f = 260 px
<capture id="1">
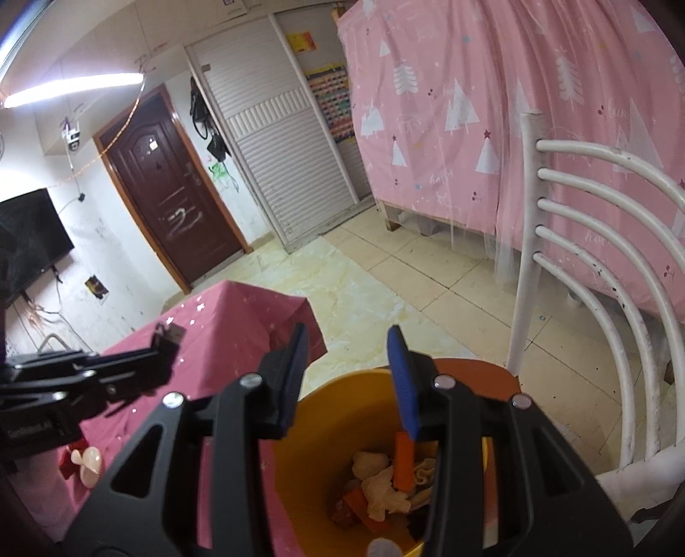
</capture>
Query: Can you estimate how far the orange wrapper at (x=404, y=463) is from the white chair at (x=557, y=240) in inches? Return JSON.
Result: {"result_in": 13.5}
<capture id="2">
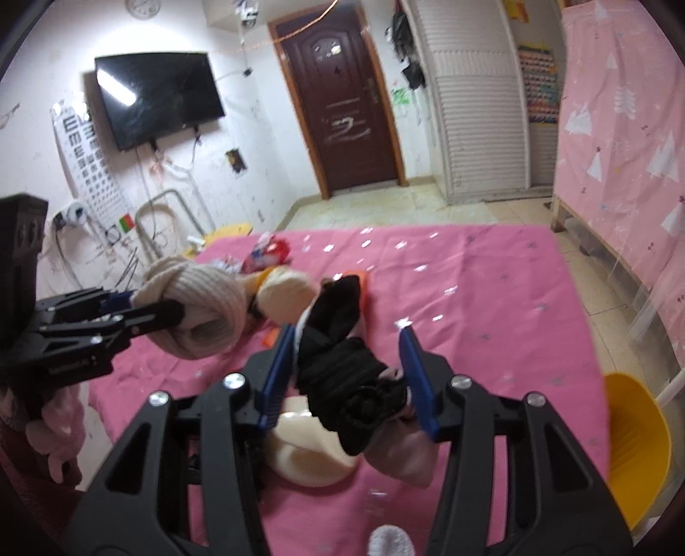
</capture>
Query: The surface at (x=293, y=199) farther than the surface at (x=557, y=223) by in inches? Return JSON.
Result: {"result_in": 53.2}
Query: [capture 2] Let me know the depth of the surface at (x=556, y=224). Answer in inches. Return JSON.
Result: {"result_in": 51.8}
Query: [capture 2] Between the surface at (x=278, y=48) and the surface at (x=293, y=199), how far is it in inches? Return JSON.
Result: {"result_in": 64.0}
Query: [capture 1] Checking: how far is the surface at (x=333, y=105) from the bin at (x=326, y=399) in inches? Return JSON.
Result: {"result_in": 86.8}
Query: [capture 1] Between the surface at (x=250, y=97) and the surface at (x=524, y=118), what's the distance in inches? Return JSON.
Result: {"result_in": 78.1}
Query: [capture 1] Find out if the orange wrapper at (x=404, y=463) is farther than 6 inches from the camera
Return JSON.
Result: {"result": true}
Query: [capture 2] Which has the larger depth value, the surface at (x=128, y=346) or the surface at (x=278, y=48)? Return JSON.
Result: {"result": "surface at (x=278, y=48)"}
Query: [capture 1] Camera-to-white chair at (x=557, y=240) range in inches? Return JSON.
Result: {"result_in": 8.7}
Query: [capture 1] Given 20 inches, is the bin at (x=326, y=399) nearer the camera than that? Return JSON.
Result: {"result": true}
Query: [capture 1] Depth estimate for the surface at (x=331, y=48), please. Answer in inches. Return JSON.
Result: {"result_in": 65.3}
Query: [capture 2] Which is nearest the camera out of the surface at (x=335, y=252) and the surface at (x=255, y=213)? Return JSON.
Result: {"result": "surface at (x=335, y=252)"}
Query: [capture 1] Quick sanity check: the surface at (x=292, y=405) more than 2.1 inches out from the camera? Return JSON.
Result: {"result": true}
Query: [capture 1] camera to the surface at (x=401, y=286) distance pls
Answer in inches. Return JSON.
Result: {"result_in": 53.2}
